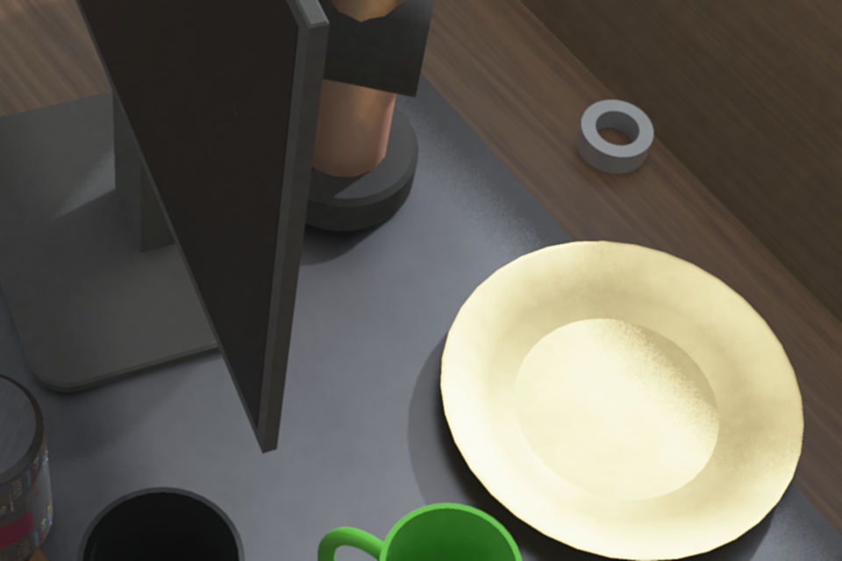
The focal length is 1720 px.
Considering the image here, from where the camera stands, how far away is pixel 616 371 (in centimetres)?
112.2

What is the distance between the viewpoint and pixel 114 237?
112.3cm

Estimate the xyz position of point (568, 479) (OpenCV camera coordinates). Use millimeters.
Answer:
(92, 124, 1071)

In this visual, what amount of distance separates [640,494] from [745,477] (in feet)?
0.222

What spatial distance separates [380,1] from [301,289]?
21.3 cm

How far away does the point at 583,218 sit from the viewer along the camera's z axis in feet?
3.920

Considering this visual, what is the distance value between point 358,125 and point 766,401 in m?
0.317

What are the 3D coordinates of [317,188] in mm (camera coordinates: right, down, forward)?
(-69, -61, 1136)

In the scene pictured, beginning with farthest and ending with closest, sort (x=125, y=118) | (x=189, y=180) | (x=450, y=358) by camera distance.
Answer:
(x=450, y=358) > (x=125, y=118) > (x=189, y=180)

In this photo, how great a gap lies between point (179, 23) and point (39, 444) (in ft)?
0.839

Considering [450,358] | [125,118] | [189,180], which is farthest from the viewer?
[450,358]

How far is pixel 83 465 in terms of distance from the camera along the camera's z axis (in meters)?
1.039

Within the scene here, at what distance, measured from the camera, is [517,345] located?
1120 mm

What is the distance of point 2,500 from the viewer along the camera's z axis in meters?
0.923

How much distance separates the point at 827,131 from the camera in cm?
143.9

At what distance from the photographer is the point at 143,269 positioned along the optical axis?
1.112 metres

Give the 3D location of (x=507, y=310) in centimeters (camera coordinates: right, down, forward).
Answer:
(5.6, 2.0, 112.5)

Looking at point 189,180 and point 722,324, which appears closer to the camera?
point 189,180

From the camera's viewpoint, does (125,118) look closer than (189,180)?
No

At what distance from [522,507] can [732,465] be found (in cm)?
14.6

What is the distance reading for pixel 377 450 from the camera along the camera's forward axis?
1.070 m

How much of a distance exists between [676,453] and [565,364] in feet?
0.302
